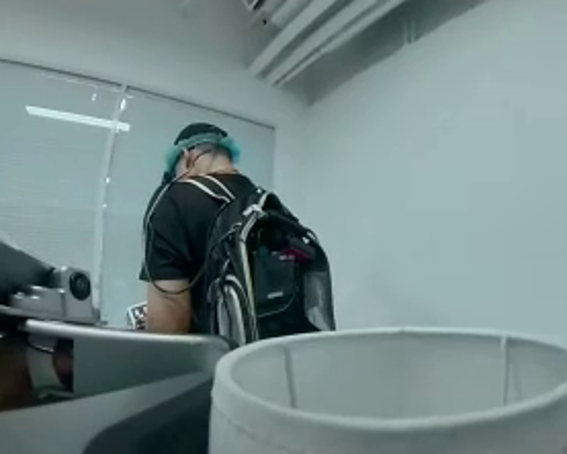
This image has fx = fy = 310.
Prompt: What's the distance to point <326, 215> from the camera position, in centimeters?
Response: Around 222.5 cm.

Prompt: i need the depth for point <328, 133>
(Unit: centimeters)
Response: Around 233.1 cm.

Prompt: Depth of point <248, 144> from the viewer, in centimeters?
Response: Around 239.8 cm.

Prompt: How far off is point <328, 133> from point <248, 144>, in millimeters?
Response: Around 604 mm.

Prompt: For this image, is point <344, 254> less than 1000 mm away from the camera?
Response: No.

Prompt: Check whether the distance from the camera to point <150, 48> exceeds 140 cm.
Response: Yes.

